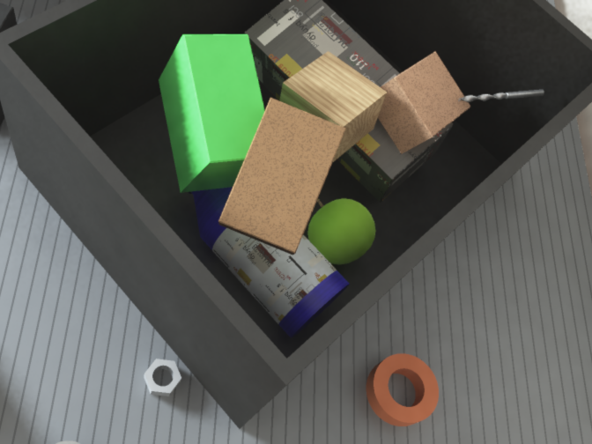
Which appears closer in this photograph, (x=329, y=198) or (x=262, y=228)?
(x=262, y=228)

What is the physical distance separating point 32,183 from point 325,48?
0.29 meters

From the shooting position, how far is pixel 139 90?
1.991ft

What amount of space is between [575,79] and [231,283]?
34.9 centimetres

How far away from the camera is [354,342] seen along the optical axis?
58.2 centimetres

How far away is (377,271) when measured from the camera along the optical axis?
0.61 meters

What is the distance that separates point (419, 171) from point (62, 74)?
358 mm

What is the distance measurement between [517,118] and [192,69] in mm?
346

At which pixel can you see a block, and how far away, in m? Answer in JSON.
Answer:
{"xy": [336, 97], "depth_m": 0.531}

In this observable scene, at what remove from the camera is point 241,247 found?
530mm

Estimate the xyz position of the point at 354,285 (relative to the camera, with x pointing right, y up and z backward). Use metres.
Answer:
(0.053, -0.058, -0.602)

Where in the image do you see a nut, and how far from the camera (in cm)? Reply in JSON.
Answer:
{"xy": [165, 366], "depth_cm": 52.2}

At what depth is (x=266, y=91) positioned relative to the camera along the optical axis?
2.212 ft

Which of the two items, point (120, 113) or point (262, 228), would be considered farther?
point (120, 113)

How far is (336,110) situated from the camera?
523 mm

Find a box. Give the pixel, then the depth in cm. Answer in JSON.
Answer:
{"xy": [282, 176], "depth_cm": 45.6}

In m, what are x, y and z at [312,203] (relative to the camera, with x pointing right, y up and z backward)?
(0.011, 0.012, -0.456)

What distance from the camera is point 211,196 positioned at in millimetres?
545

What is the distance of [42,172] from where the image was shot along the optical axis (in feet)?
1.70

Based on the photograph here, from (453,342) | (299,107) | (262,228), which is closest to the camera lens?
(262,228)
